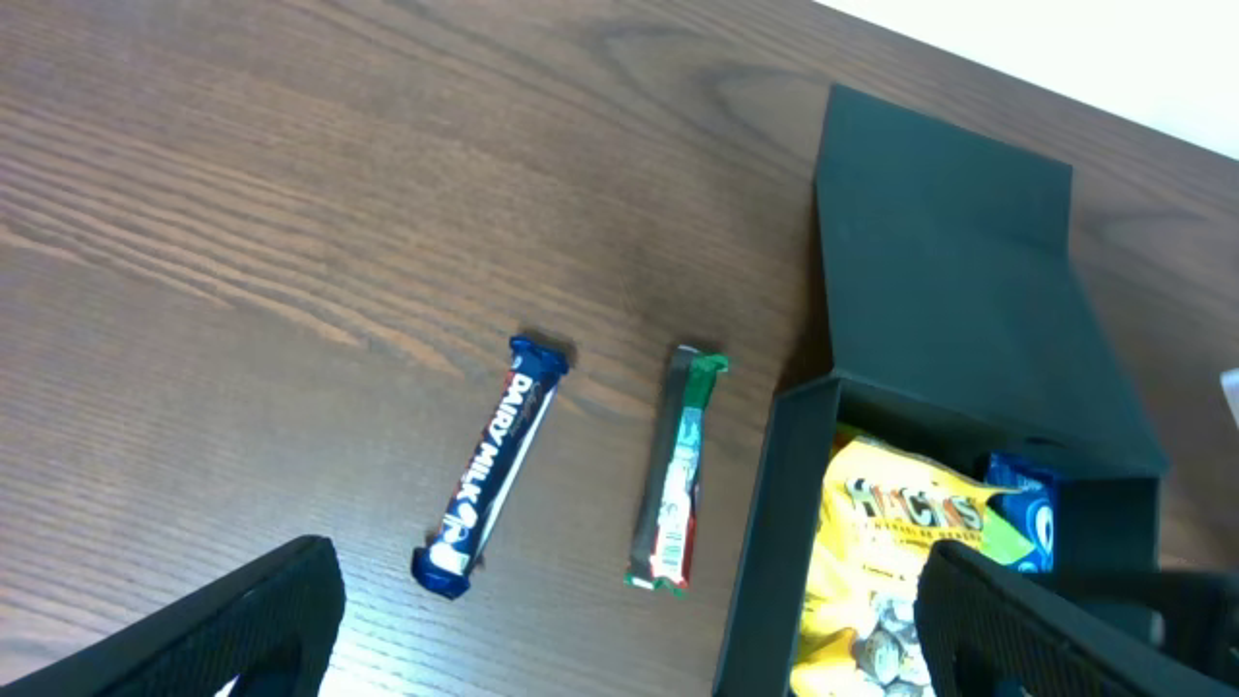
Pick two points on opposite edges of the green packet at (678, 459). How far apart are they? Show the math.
Physical size ≈ 13.5 cm
Opposite edges: (655, 586), (698, 350)
Size in the image = √((698 − 655)² + (586 − 350)²) = 240 px
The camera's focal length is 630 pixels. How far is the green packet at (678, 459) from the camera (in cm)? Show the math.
Distance from the camera = focal length × physical size / size in the image = 630 × 13.5 / 240 = 35.4 cm
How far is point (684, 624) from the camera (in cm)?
35.9
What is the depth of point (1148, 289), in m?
0.465
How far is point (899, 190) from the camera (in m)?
0.443
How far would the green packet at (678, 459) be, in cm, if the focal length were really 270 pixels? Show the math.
Distance from the camera = focal length × physical size / size in the image = 270 × 13.5 / 240 = 15.2 cm
